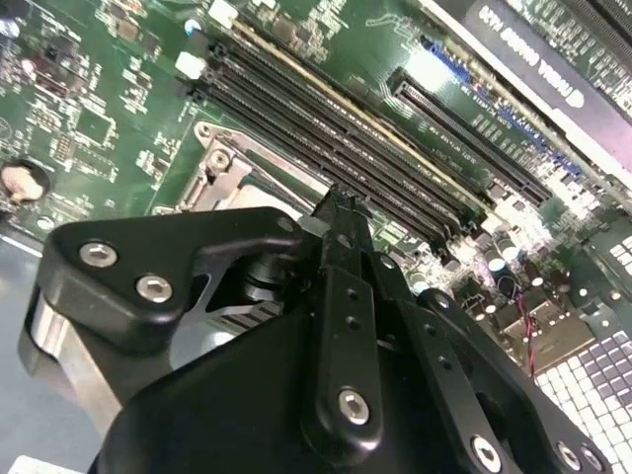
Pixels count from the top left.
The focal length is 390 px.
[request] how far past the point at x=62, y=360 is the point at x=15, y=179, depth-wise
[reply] 4.9 inches
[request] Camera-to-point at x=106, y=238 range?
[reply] 2.9 inches
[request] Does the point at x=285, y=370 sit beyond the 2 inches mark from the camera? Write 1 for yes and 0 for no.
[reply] 1
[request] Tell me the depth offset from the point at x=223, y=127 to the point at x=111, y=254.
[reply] -4.2 inches
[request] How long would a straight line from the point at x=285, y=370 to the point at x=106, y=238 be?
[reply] 1.7 inches
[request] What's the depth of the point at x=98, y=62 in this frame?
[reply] 6.6 inches
